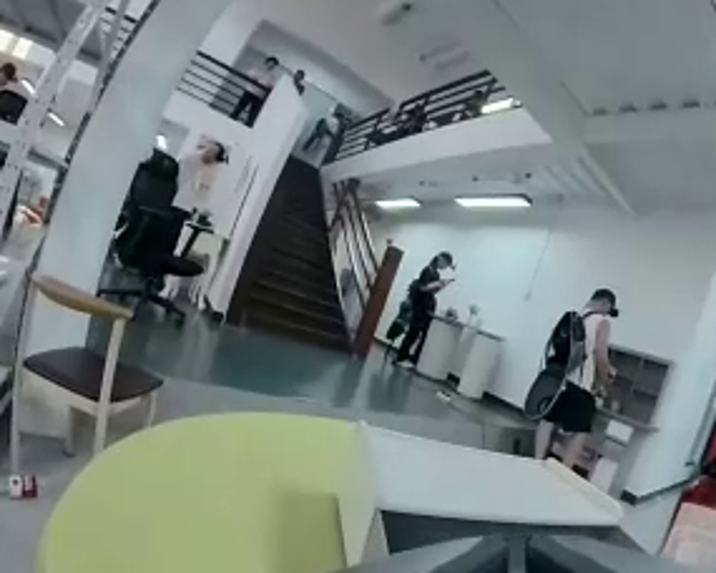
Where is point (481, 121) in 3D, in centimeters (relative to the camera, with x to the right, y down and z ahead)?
(108.1, -163.1, 350.3)

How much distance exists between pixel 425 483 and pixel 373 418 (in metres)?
2.130

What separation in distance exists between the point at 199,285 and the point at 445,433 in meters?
2.746

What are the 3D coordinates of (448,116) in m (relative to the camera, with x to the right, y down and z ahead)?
(1.010, -2.164, 4.657)

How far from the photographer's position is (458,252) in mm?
4852

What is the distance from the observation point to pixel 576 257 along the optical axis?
11.270ft

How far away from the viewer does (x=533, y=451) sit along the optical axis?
268.5 cm

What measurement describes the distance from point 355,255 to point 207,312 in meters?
1.902

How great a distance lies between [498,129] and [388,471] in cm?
358.2

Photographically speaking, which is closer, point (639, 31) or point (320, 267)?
point (639, 31)

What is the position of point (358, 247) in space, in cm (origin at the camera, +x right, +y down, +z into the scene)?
(-0.7, -48.0, 491.4)

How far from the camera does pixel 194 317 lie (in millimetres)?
3308

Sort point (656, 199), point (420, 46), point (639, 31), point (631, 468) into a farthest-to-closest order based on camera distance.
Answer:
point (420, 46) → point (656, 199) → point (631, 468) → point (639, 31)

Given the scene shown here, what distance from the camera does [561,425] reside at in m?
2.564

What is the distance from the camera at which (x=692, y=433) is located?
2.735m

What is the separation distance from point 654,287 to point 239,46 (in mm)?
7090

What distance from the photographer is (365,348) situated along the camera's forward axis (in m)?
4.053

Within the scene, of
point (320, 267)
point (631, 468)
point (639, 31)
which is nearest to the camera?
point (639, 31)

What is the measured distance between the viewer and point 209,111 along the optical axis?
6.144 meters

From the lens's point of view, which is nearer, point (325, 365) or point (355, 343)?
point (325, 365)

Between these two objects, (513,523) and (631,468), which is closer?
(513,523)

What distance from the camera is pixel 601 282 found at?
3.115 metres

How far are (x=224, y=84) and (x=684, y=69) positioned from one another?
6780 millimetres
